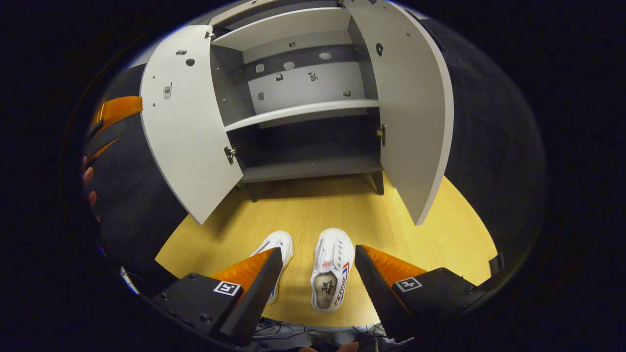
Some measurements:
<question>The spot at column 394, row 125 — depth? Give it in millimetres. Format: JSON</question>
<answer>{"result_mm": 276}</answer>
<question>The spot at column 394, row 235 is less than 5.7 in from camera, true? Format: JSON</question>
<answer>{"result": false}</answer>
